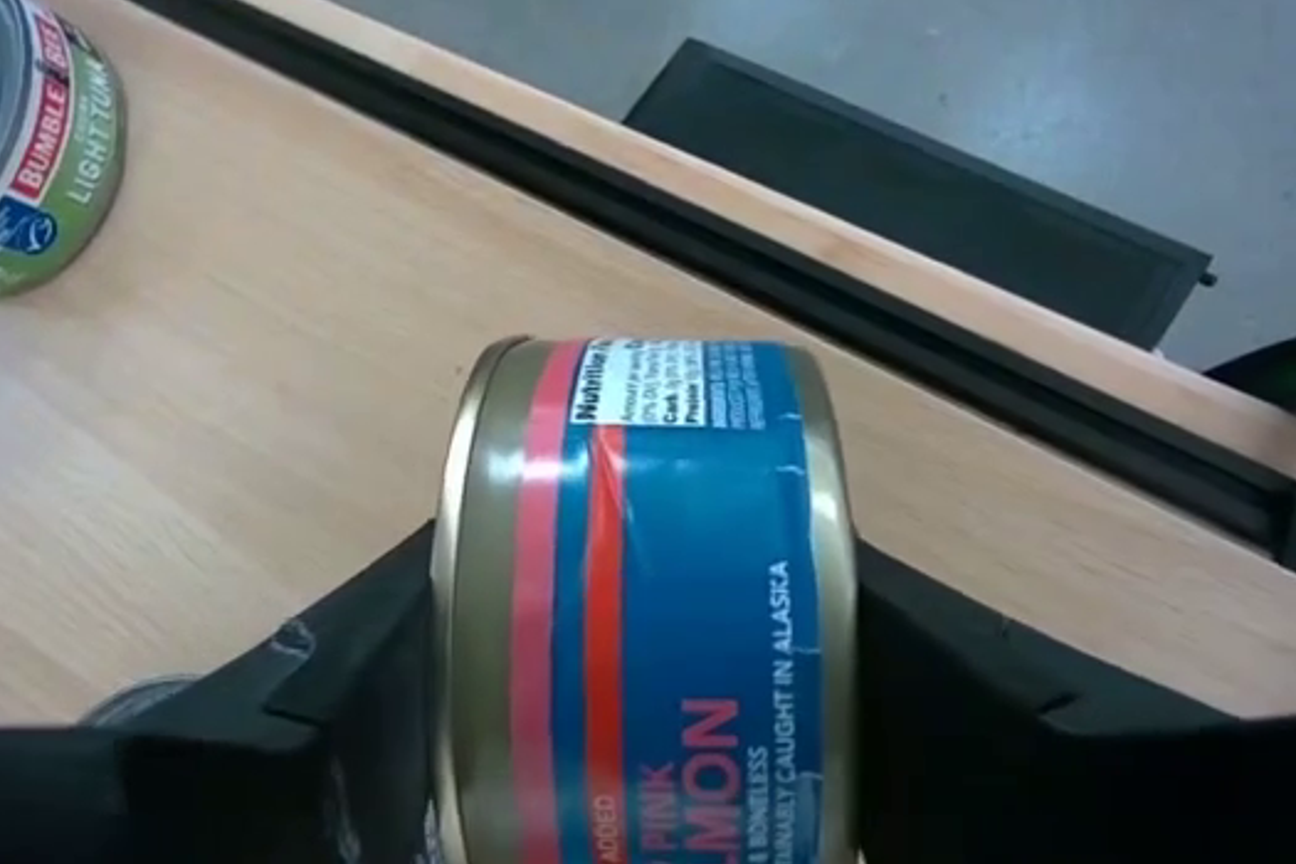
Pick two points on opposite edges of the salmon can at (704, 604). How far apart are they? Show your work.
Physical span ≈ 4.4 cm
Edges: (433, 604), (855, 604)
Apparent span = 855 - 433 = 422 px
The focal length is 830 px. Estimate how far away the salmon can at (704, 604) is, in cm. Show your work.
Distance from the camera = focal length × physical span / apparent span = 830 × 4.4 / 422 = 8.7 cm
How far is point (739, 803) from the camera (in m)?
0.08
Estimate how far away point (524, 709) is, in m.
0.09
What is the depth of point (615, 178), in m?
0.31
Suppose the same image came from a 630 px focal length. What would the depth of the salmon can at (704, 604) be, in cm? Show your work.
Distance from the camera = focal length × physical span / apparent span = 630 × 4.4 / 422 = 6.6 cm
